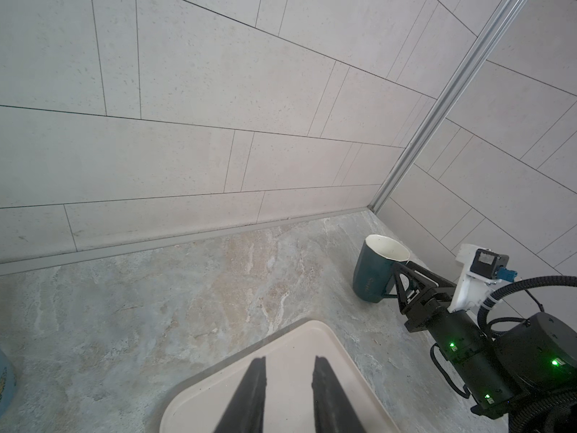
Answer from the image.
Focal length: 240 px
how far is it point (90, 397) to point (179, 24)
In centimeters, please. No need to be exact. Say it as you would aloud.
forty-one centimetres
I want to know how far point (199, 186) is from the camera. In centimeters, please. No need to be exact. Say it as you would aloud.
forty-five centimetres
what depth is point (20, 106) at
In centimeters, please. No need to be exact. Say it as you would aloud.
twenty-six centimetres
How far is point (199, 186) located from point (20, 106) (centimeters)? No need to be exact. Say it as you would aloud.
twenty-three centimetres
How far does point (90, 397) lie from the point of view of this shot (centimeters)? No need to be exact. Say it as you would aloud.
twenty-six centimetres
